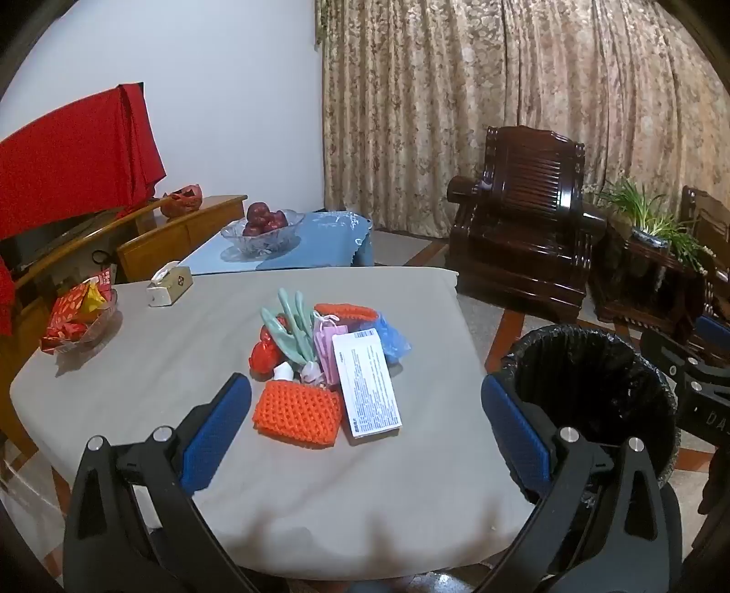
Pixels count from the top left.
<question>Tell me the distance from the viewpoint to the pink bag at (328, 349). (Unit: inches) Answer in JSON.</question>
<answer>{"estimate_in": 13.5}</answer>
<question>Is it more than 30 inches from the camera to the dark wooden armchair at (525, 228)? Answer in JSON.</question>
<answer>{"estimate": true}</answer>
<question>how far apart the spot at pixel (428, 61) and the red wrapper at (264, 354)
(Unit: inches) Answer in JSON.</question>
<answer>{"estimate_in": 94.2}</answer>
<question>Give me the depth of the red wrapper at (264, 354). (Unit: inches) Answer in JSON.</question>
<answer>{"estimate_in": 14.6}</answer>
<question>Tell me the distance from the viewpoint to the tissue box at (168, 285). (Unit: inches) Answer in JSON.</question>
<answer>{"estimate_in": 22.2}</answer>
